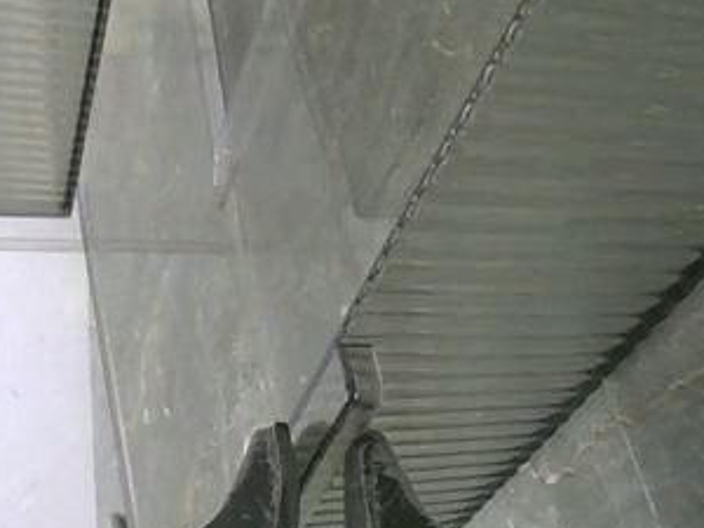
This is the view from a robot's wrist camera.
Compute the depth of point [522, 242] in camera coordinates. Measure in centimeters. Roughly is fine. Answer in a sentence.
Point [522, 242] appears at a camera distance of 13 cm.
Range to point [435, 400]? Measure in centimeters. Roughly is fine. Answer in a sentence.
The distance between the lens and point [435, 400] is 15 cm.
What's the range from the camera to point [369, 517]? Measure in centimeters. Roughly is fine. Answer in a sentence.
Relative to the camera, point [369, 517] sits at a depth of 10 cm.
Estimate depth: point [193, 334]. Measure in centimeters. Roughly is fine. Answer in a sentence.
Looking through the camera, point [193, 334] is about 41 cm away.
